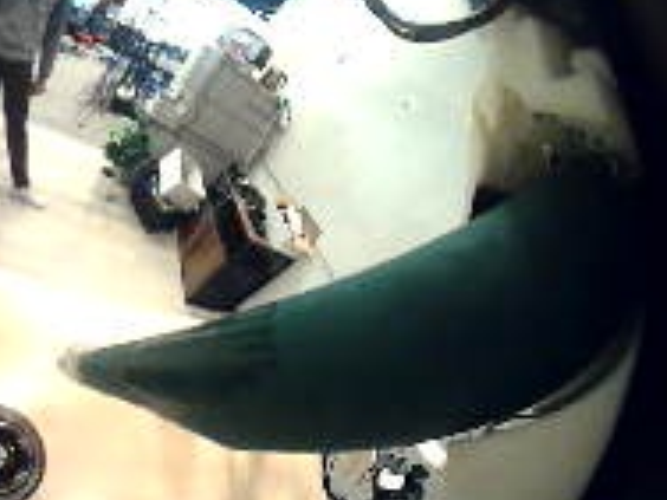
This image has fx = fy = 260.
Is the camera closer to the point at (x=58, y=232) than to the point at (x=232, y=47)? Answer: yes
Which has more distance from the camera: the point at (x=214, y=285) or the point at (x=189, y=65)? Answer: the point at (x=189, y=65)
i need the depth for the point at (x=253, y=292)
In cm, please. Answer: 191 cm
Give the depth of the point at (x=328, y=51) relative to the camera. In cm, please. Answer: 224 cm
